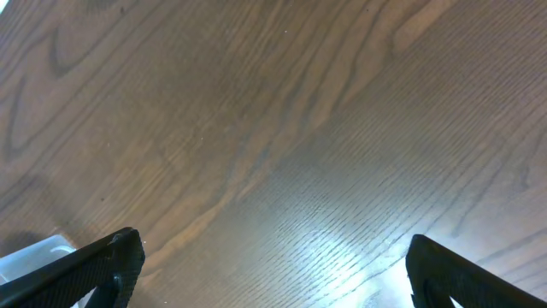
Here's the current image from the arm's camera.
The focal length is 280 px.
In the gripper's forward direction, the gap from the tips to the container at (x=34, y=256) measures 0.19 m.
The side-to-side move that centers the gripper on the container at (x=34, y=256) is 0.30 m to the left.
